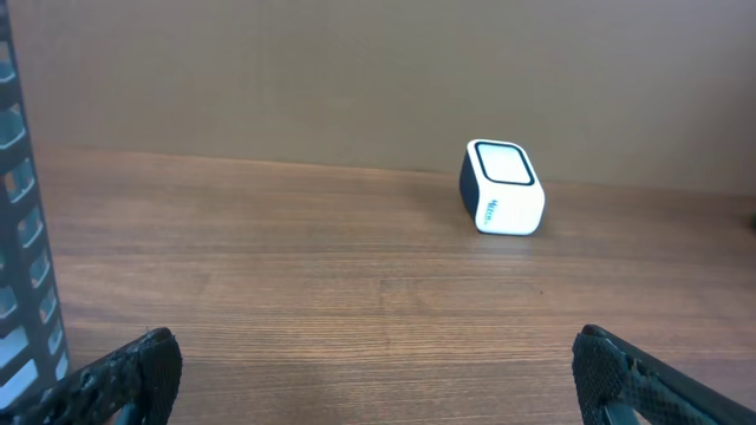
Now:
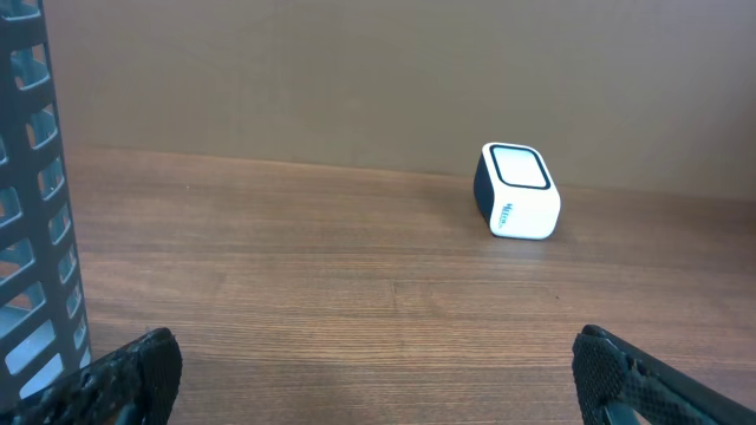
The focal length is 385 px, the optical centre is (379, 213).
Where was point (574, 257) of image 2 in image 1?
[558, 252]
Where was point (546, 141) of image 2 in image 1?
[530, 137]
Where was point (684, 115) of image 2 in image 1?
[664, 110]
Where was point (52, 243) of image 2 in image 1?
[23, 246]
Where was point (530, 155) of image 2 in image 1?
[515, 151]
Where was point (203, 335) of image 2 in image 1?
[187, 338]
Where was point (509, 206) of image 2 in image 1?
[494, 202]
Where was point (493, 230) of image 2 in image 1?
[478, 227]
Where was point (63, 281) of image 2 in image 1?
[35, 285]
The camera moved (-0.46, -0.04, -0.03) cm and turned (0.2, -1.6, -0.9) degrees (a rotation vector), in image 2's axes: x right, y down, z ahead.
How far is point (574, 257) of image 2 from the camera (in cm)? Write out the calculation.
In image 1: (558, 252)
Lens distortion: small
With the camera's turn undone = (558, 252) rotated by (-0.2, 1.6, 0.9) degrees = (571, 257)
Disparity in x = 571 - 574 = -3 px, too small to triangulate
Estimated depth: about 48.0 cm
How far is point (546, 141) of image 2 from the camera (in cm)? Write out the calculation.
In image 1: (530, 137)
Lens distortion: small
With the camera's turn undone = (530, 137) rotated by (-0.2, 1.6, 0.9) degrees = (544, 140)
Disparity in x = 544 - 546 = -2 px, too small to triangulate
Estimated depth: about 63.8 cm
